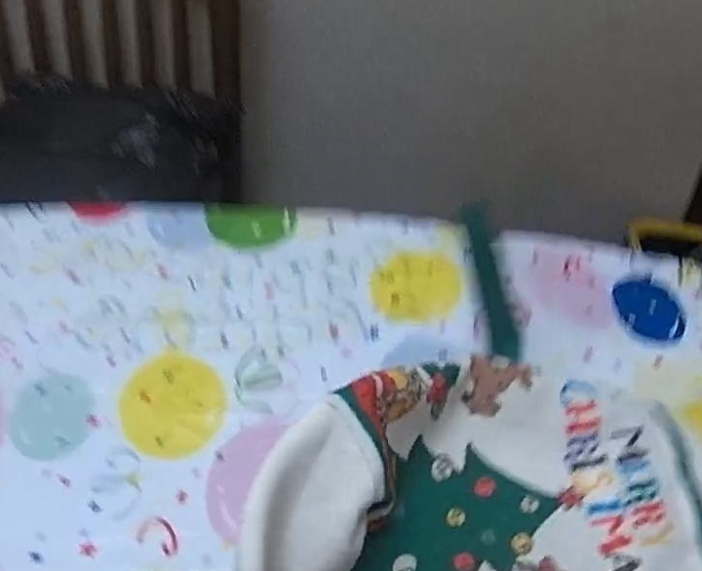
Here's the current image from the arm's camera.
- In the actual world, the point at 455,330 is how far from the point at 393,42?
- 76 cm.
- Work out how far the point at 586,238 is from the point at 267,391.
- 104 cm.
- Compute the depth of the point at 541,24 in camera coordinates.
- 95 cm.
